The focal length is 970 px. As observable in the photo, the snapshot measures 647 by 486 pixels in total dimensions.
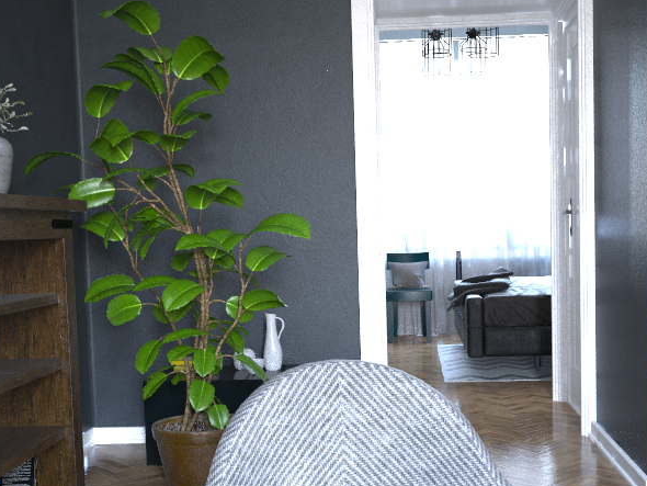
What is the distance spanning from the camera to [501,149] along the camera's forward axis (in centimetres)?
919

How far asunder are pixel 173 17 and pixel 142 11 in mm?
1155

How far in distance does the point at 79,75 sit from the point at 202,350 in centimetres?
187

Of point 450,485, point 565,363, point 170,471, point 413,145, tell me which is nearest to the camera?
point 450,485

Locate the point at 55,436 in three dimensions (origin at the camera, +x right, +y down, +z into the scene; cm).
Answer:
(-92, 66, 333)

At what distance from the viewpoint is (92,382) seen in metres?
4.90

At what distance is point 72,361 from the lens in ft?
11.3

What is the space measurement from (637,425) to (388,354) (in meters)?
4.21

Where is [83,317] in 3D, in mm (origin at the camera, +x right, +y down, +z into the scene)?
(-1182, 370, 4832)

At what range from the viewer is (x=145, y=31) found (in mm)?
3782

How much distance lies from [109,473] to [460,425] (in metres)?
2.96

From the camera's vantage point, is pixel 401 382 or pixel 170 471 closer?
pixel 401 382

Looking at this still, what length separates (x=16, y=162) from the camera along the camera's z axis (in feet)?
13.5

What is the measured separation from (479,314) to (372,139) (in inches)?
83.4

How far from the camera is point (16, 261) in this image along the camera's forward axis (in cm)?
348

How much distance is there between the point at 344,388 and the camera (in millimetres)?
1684

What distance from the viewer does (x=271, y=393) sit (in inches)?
64.3

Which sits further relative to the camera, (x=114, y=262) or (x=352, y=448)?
(x=114, y=262)

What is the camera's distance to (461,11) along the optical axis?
18.0 feet

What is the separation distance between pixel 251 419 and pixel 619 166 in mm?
2885

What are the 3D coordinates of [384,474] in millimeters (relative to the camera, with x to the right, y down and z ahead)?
(106, 402, 1664)

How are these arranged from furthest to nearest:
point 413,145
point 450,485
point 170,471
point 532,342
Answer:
point 413,145 > point 532,342 > point 170,471 > point 450,485
